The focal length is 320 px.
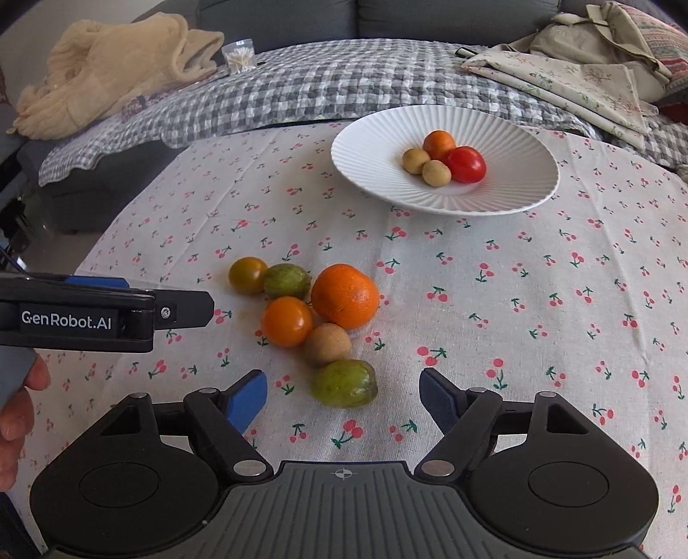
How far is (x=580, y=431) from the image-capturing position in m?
0.06

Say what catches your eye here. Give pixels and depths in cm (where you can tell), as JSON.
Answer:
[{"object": "green fruit", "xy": [345, 383], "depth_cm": 16.5}, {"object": "dark olive tomato", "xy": [247, 275], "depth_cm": 23.1}, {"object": "small orange tomato", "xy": [287, 321], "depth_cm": 19.0}, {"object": "beige blanket", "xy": [115, 64]}, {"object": "tan round fruit", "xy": [328, 344], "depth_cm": 18.1}, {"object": "white ribbed plate", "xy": [516, 142], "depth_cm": 27.2}]

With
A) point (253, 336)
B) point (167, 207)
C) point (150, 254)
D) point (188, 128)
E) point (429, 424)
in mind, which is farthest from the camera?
point (188, 128)

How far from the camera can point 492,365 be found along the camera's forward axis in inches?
6.90

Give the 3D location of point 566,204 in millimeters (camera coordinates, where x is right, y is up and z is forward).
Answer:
(219, 92, 252)

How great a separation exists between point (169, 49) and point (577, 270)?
4.030 ft

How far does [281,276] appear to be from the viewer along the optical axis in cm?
21.5

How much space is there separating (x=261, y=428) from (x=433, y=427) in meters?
0.10

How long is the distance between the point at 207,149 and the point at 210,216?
21.1 cm

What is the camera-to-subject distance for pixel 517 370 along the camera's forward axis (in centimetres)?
17.0

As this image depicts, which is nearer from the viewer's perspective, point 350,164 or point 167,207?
point 350,164

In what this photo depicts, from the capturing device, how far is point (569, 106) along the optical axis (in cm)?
30.7

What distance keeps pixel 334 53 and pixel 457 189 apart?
0.51 meters

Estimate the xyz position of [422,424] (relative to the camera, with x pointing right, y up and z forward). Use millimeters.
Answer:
(42, -69, 162)

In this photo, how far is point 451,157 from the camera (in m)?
0.27

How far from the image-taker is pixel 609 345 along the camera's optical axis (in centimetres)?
16.3

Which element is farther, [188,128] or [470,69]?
[188,128]

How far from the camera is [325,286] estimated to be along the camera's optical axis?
191mm
